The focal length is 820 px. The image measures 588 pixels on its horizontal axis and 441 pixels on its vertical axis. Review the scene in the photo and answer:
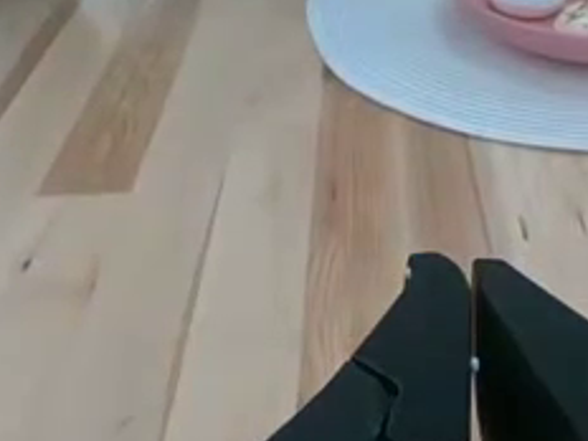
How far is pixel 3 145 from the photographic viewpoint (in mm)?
444

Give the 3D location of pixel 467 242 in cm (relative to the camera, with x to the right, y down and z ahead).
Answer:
(7.5, 0.9, 35.0)

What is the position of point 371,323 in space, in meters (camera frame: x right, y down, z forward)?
(0.030, 0.039, 0.319)

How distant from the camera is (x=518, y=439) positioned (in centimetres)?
8.0

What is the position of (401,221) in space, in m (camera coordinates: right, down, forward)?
(0.048, 0.000, 0.366)

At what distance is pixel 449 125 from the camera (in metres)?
0.418

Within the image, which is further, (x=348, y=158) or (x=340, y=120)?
(x=340, y=120)

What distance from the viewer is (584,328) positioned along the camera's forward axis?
0.081 metres

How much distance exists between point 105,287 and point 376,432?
0.298 metres

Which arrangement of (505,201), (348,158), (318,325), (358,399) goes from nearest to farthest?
1. (358,399)
2. (318,325)
3. (505,201)
4. (348,158)

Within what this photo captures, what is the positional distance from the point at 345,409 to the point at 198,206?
12.79 inches

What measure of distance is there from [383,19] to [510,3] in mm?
82

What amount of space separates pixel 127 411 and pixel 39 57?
0.984 feet

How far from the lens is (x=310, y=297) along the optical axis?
0.334 m

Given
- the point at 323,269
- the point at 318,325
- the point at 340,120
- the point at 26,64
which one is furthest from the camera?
the point at 26,64

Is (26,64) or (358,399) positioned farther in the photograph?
(26,64)

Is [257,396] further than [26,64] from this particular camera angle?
No

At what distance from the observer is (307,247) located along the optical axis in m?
0.358

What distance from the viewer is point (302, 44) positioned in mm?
511

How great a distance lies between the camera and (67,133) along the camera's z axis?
451 millimetres

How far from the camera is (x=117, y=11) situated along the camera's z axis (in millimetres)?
571

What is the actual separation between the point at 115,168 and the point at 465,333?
355 mm

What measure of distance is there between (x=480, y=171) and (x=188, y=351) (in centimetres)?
16.3
